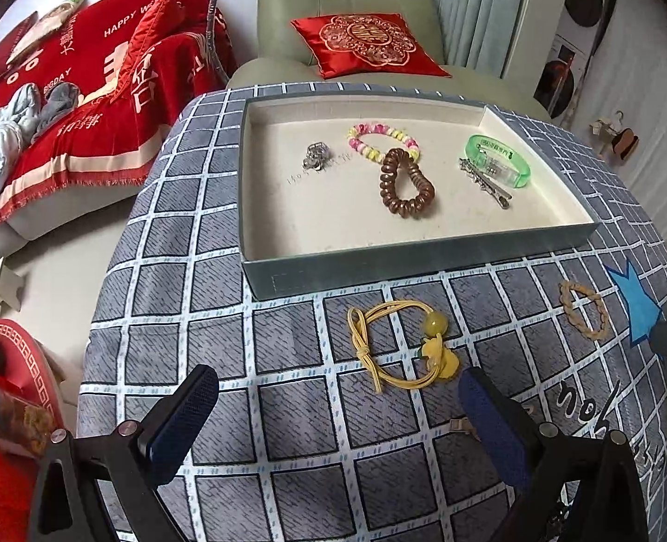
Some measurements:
* **measured distance the point at column 424, row 103 to the small metal clip at column 461, row 424 (centimetres):** 31.4
* **measured distance the silver hair clip at column 485, row 184 to the silver pendant at column 315, row 156 (centimetres):** 14.7
* **the grey tray at column 418, row 254 depth (centimetres):** 14.6
